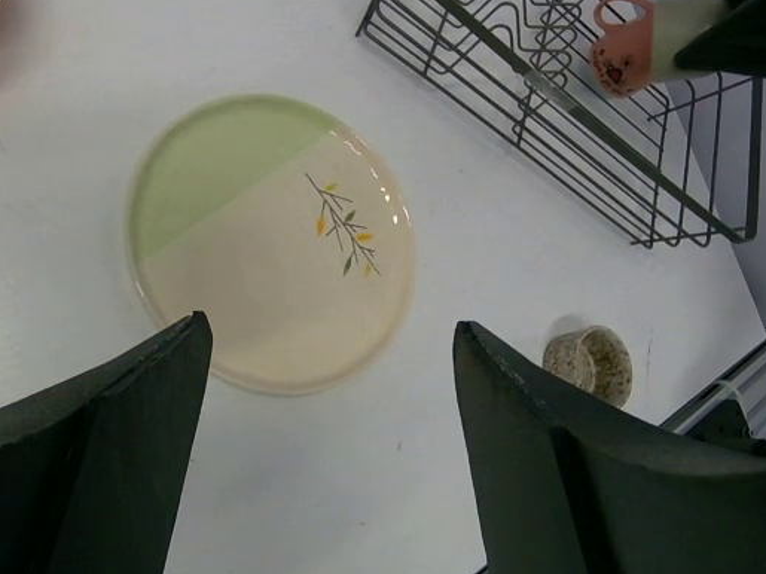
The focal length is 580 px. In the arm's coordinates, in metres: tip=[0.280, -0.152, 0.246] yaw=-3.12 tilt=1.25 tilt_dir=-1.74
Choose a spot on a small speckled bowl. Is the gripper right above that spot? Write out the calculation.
Small speckled bowl: at (588, 357)
Where the gripper would land: (150, 396)
Offset right in the image ≈ 0.376 m
Offset up in the image ≈ 0.053 m
Image right, in the arm's axes = (cos(yaw), sin(yaw)) = (cos(-3.12), sin(-3.12)) = (-1.000, -0.022)
Image up, in the arm's axes = (-sin(yaw), cos(yaw)) = (0.022, -1.000)
Move = offset right × image right + offset up × image up = 0.376 × (-1.000, -0.022) + 0.053 × (0.022, -1.000) = (-0.375, -0.061) m
Goal = tip + move = (0.280, -0.152) + (-0.375, -0.061) = (-0.095, -0.213) m
Length of the move = √((-0.375)² + (-0.061)²) = 0.380 m
Lined up (within 0.02 m)? 0.380 ≥ 0.02, so no
